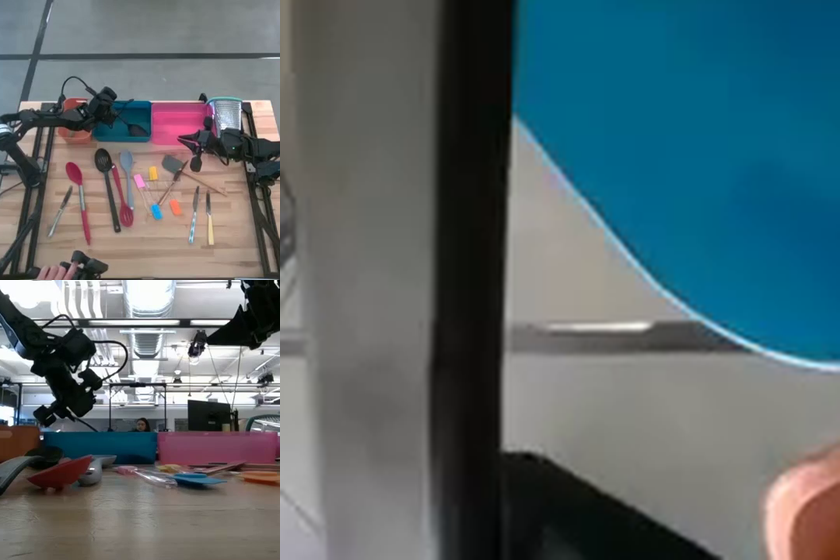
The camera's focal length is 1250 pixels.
Measured from the camera, pixel (780, 403) sits behind the grey handle @ (397, 198) by 205.1 cm.
Between pixel (382, 245) and pixel (745, 121), the object deeper in the scene is pixel (745, 121).
Out of pixel (536, 468) and pixel (525, 380), closest to the camera is pixel (536, 468).
Seen from the camera, pixel (336, 396) lies at a depth of 9.0 cm.
Measured from the camera, pixel (626, 78) is 15.4 cm away.
Pixel (745, 121) lies at a distance from the grey handle @ (397, 198) of about 8.4 cm.
